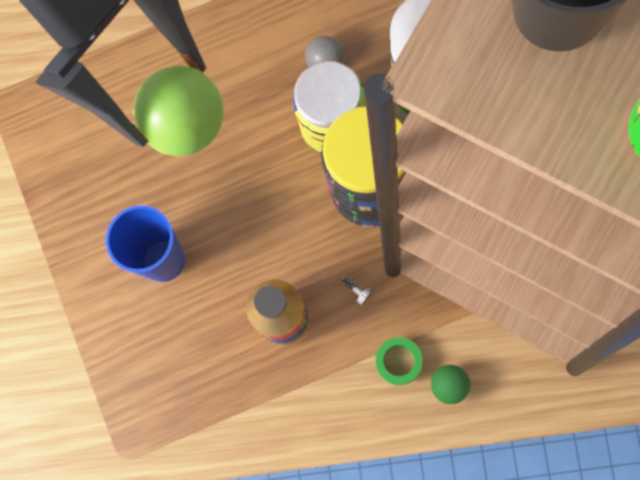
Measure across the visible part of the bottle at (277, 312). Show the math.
Real span ≈ 5.3 cm
Opposite edges: (259, 332), (297, 293)
Apparent span = sqrt((297 - 259)^2 + (332 - 293)^2) = 54 px
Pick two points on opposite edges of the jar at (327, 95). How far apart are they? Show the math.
Real span ≈ 7.5 cm
Opposite edges: (300, 124), (352, 70)
Apparent span = sqrt((352 - 300)^2 + (124 - 70)^2) = 75 px
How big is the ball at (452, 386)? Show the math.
Real span ≈ 3.8 cm
Opposite edges: (437, 371), (464, 398)
Apparent span = sqrt((464 - 437)^2 + (398 - 371)^2) = 38 px
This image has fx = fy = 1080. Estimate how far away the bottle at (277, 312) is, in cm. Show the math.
Depth = focal length * real span / apparent span = 1080 * 5.3 / 54 = 106.0 cm
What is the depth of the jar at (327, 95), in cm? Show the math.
Depth = focal length * real span / apparent span = 1080 * 7.5 / 75 = 108.0 cm
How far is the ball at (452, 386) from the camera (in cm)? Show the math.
Depth = focal length * real span / apparent span = 1080 * 3.8 / 38 = 108.0 cm
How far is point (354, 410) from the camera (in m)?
1.107
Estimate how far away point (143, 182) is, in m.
1.177
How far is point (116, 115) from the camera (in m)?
0.768
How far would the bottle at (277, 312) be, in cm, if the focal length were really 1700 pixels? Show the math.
Depth = focal length * real span / apparent span = 1700 * 5.3 / 54 = 166.9 cm
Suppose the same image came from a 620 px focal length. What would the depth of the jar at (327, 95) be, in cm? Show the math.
Depth = focal length * real span / apparent span = 620 * 7.5 / 75 = 62.0 cm
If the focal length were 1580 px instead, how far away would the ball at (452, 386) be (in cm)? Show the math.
Depth = focal length * real span / apparent span = 1580 * 3.8 / 38 = 158.0 cm
